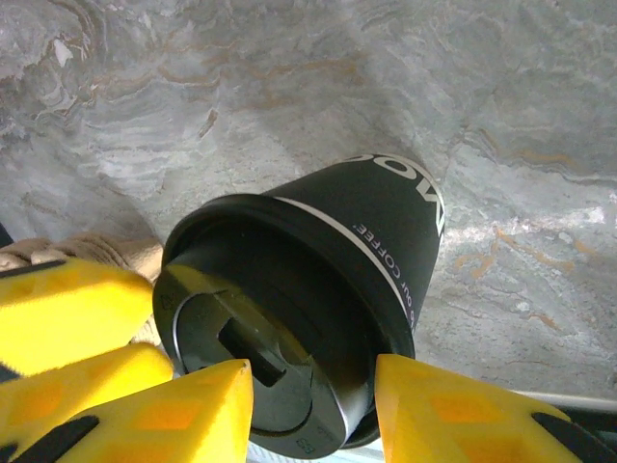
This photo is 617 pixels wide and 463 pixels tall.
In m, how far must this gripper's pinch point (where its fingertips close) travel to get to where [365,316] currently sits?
0.019

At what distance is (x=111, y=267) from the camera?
0.138 metres

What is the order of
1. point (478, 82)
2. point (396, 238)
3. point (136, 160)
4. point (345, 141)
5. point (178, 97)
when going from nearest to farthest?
point (396, 238) < point (478, 82) < point (345, 141) < point (178, 97) < point (136, 160)

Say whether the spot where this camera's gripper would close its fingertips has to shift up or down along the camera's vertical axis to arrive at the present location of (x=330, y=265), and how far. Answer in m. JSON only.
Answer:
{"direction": "up", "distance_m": 0.027}

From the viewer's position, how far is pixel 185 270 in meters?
0.101

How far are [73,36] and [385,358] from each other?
314 millimetres

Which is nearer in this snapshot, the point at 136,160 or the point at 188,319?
the point at 188,319

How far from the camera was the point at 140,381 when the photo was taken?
104 mm

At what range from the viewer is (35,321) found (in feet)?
0.416

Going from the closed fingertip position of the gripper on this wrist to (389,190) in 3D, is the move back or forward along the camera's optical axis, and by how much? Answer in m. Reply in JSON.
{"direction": "forward", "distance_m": 0.049}

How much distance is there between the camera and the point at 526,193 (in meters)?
0.163

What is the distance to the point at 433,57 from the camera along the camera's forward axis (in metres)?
0.159

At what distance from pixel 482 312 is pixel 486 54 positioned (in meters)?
0.124

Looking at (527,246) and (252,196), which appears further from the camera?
(527,246)

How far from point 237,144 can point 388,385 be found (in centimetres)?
18.8

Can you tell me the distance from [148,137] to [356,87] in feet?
0.551

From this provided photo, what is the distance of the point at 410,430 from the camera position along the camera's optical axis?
0.064m

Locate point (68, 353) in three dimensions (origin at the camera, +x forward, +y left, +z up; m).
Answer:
(0.137, 0.089, -0.045)

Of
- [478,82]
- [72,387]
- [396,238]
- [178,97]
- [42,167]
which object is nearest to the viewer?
[72,387]

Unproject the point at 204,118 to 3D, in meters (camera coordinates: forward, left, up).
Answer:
(0.239, 0.067, 0.073)

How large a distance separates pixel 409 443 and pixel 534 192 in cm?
13.6

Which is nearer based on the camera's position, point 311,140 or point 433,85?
point 433,85

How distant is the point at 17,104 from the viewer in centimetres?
35.1

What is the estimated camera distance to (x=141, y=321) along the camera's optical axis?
0.143m

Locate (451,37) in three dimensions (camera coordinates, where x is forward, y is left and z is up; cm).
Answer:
(15.3, -5.8, 8.0)

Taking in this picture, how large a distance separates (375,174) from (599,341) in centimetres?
13.3

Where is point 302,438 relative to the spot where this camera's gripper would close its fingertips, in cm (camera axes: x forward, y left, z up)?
(1.3, 0.3, -2.3)
